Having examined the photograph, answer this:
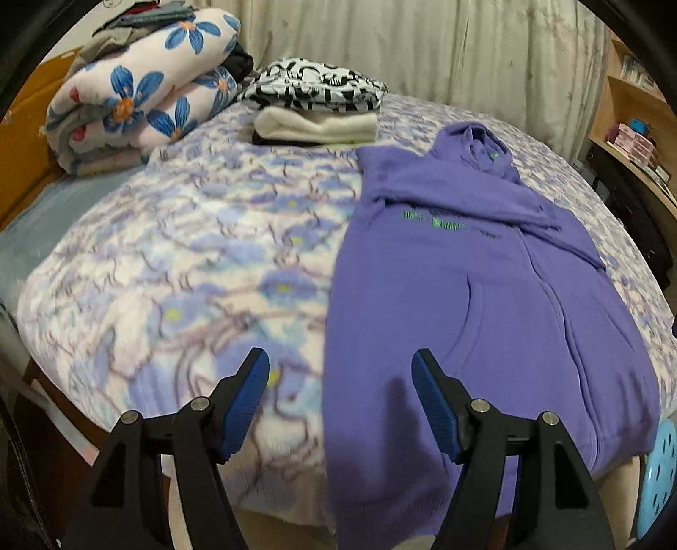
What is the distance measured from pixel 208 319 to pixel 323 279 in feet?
0.35

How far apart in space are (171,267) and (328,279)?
15.2 cm

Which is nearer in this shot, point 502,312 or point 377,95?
point 502,312

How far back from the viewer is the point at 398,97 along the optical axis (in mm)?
966

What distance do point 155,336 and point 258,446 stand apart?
0.10 metres

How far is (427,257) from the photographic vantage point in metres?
0.25

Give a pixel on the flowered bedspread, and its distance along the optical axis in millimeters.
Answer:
[190,254], 227 millimeters

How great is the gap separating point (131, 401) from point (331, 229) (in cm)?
25.2

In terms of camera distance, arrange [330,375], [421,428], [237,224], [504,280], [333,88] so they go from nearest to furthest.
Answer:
1. [421,428]
2. [330,375]
3. [504,280]
4. [237,224]
5. [333,88]

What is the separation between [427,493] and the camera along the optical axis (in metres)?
0.10

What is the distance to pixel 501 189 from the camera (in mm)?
380

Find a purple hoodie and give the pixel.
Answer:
(466, 297)

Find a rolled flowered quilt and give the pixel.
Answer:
(140, 92)

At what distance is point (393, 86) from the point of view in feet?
3.57

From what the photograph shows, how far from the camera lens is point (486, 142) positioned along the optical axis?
549 mm

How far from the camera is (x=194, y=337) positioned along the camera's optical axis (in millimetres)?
151

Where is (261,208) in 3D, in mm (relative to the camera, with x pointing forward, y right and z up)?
(300, -92, 96)

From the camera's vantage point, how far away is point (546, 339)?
0.18 m

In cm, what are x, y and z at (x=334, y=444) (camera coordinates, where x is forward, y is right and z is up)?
(12.4, -0.2, -8.6)

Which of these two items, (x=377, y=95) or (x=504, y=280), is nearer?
(x=504, y=280)

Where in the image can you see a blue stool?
(659,473)
